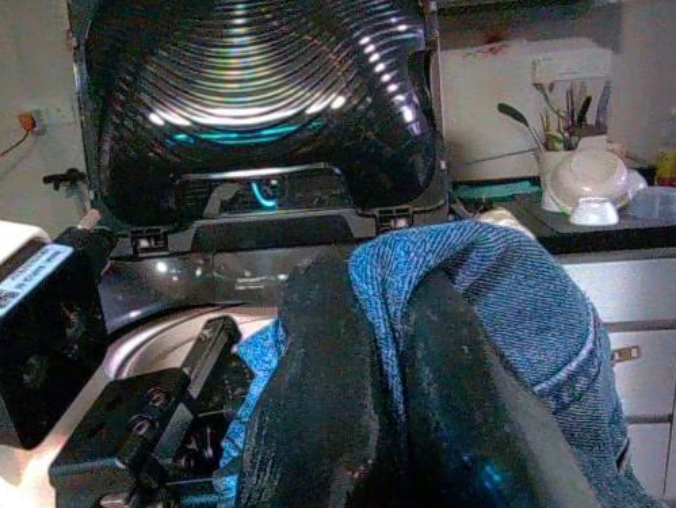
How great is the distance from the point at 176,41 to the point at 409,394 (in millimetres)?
664

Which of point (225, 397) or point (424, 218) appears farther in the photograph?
point (424, 218)

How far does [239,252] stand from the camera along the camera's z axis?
2.418ft

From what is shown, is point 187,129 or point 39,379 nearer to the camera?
point 39,379

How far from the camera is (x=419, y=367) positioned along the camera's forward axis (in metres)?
0.07

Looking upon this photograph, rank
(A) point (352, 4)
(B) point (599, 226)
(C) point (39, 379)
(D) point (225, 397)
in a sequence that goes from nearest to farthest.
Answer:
1. (C) point (39, 379)
2. (D) point (225, 397)
3. (A) point (352, 4)
4. (B) point (599, 226)

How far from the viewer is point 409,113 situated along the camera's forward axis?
647 mm

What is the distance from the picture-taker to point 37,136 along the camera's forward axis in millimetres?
1200

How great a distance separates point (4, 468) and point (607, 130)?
1.40 meters

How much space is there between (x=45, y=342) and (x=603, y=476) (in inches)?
4.97

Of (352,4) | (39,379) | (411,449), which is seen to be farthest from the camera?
(352,4)

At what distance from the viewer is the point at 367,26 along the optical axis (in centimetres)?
62.7

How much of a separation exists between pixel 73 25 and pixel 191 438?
66.4cm

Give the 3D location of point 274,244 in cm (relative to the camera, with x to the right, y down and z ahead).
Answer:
(-8.6, -1.3, 73.1)

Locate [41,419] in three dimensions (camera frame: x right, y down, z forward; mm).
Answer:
(-75, 42, 135)

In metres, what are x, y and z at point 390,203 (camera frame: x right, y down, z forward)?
(0.066, -0.063, 0.692)

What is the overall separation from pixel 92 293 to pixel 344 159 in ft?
1.75

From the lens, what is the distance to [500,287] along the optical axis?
0.340 feet

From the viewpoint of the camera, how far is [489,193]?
1.25 m

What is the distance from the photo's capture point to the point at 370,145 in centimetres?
65.9

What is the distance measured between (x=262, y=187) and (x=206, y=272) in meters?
0.14

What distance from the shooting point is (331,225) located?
0.71 meters

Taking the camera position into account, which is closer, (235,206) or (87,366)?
(87,366)
